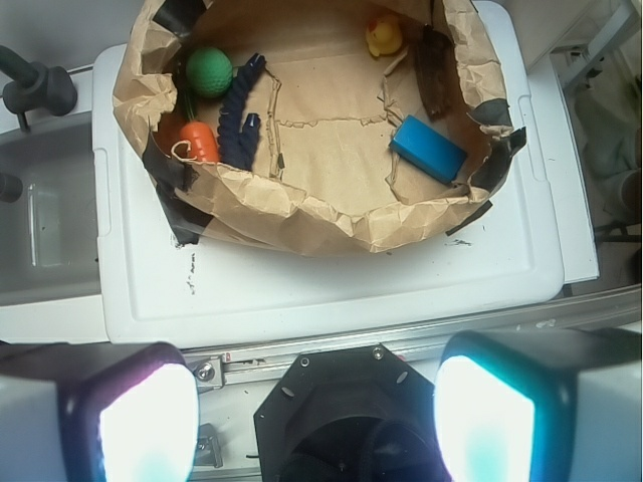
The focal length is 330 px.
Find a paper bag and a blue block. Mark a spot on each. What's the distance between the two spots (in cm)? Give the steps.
Paper bag: pixel (327, 190), depth ≈ 30.0 cm
Blue block: pixel (434, 155), depth ≈ 27.7 cm
Offset across the image ≈ 9.3 cm
Depth offset = 30.0 − 27.7 = 2.3 cm
Distance = √(offset across the image² + depth offset²) = √(9.3² + 2.3²) = 9.6 cm
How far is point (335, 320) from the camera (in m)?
0.29
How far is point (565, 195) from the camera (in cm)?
28.9
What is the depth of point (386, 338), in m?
0.28
